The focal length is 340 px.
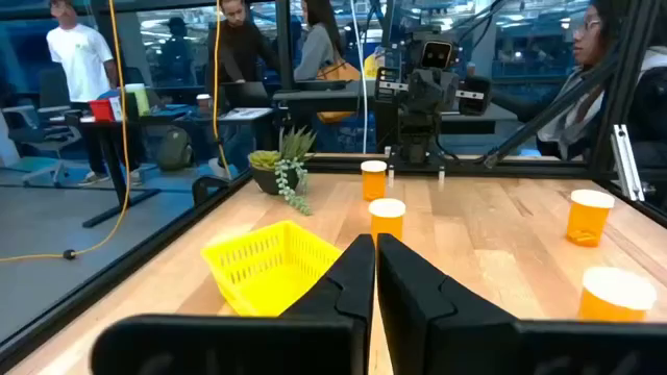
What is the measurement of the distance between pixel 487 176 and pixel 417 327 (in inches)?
28.21

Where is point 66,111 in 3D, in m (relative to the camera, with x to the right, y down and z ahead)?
(-1.954, -0.573, 2.413)

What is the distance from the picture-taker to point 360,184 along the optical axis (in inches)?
27.79

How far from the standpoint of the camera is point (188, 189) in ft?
10.589

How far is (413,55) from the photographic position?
1.852 feet

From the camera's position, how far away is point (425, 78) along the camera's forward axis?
20.50 inches

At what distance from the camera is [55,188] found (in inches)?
134.50

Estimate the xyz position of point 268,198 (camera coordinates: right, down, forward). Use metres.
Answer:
(-0.131, 0.014, 0.652)

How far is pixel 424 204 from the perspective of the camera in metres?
0.593

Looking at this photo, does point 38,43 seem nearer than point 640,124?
No

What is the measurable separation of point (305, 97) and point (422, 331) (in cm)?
109.4

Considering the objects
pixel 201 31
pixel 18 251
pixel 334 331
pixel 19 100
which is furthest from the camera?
pixel 19 100

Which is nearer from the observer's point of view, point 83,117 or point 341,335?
point 341,335

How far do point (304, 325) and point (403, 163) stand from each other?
0.727m

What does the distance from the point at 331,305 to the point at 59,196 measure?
4.085 metres

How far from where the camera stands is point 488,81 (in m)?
0.549

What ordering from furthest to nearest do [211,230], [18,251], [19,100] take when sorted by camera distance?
[19,100] → [18,251] → [211,230]

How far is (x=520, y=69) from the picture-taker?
2869mm

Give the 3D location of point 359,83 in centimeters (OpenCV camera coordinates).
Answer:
(7.6, -36.3, 114.1)

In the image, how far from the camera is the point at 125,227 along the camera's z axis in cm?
251.3

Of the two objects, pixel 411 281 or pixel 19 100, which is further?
pixel 19 100

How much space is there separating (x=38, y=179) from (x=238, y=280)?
4400 millimetres

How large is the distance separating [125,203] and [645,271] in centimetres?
306.8
